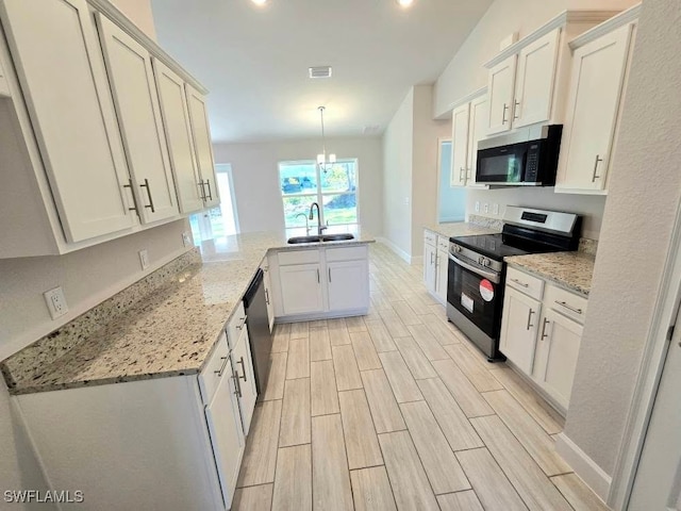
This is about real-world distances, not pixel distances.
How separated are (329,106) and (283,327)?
3.81 meters

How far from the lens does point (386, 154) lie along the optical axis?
6.47m

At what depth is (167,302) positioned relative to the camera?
172 centimetres

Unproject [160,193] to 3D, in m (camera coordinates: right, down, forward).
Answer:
(-0.99, -0.34, 1.60)

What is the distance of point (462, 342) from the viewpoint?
9.17 feet

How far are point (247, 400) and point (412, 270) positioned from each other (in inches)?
146

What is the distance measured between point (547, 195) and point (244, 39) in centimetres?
351

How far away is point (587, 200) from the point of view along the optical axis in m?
2.19

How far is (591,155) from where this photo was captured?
6.10 ft

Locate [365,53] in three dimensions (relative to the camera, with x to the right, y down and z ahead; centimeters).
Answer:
(32, -254, 369)

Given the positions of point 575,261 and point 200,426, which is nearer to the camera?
point 200,426

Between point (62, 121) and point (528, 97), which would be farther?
point (528, 97)

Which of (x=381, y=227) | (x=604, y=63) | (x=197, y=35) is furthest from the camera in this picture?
(x=381, y=227)

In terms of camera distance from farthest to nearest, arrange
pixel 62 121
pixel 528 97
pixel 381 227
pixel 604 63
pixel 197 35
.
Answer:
1. pixel 381 227
2. pixel 197 35
3. pixel 528 97
4. pixel 604 63
5. pixel 62 121

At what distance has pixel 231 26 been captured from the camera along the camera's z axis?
120 inches

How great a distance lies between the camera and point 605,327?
1.36 m

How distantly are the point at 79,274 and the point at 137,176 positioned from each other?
528 mm

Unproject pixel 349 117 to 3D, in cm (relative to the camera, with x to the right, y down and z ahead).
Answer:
(17, -261, 555)

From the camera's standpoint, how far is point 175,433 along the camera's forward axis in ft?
3.77

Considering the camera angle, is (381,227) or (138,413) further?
(381,227)

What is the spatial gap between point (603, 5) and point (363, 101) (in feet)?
11.0

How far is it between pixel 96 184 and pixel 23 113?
307 millimetres

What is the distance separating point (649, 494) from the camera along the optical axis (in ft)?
4.00
